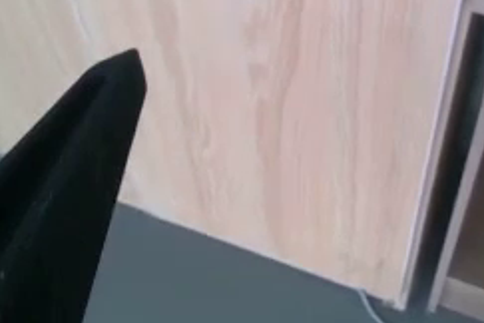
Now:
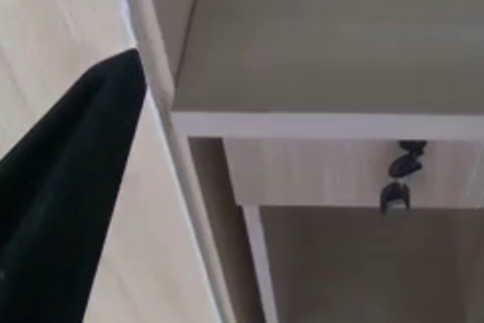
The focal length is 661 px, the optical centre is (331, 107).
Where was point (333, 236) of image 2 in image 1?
out of view
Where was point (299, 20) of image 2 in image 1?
out of view
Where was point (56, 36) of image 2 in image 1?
out of view
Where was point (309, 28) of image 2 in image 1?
out of view
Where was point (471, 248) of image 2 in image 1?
out of view
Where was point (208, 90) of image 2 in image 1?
out of view
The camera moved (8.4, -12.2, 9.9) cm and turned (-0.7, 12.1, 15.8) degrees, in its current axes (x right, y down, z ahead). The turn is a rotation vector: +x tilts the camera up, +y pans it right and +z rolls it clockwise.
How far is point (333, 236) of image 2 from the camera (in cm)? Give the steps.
Same point in image 1: out of view, so can't triangulate
Estimated depth ≈ 97.4 cm
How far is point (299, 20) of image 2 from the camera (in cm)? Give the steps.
Same point in image 1: out of view, so can't triangulate
Estimated depth ≈ 53.2 cm
